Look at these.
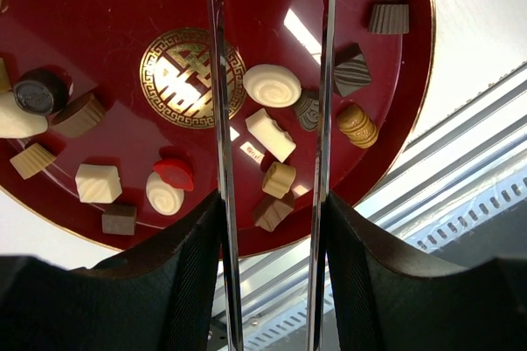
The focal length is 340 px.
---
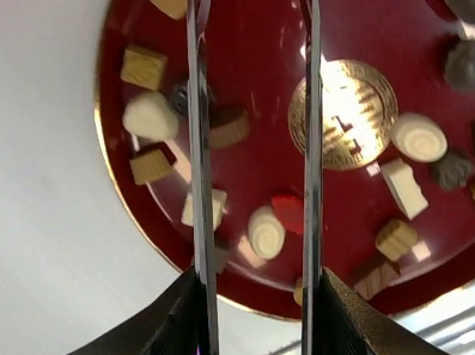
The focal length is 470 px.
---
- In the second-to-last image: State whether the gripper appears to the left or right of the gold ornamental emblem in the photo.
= right
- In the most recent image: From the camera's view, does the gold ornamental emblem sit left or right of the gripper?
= right
